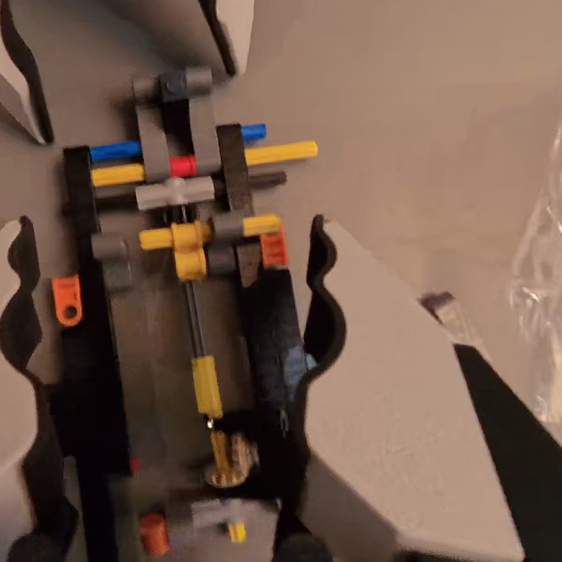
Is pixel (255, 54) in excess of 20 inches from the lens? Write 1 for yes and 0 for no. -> 0
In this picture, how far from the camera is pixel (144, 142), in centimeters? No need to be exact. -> 16 centimeters
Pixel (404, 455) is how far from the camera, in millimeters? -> 77 millimeters
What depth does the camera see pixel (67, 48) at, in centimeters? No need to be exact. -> 16 centimeters
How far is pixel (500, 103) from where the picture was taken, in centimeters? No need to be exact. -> 19 centimeters
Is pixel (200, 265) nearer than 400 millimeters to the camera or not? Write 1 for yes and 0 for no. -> 1
